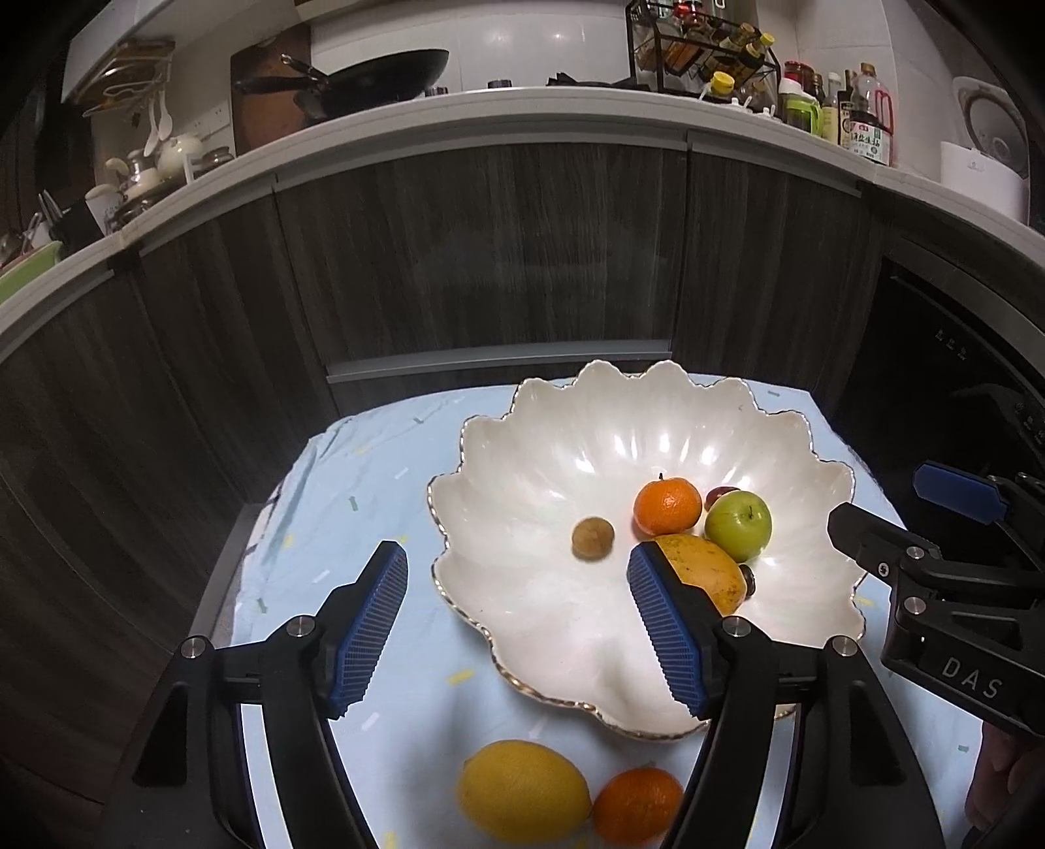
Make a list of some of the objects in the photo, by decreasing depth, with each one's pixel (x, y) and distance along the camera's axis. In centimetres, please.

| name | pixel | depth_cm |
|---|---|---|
| white scalloped bowl | [534, 519] | 28.4 |
| small brown longan | [592, 538] | 25.3 |
| green apple | [739, 522] | 22.1 |
| yellow lemon | [696, 561] | 21.0 |

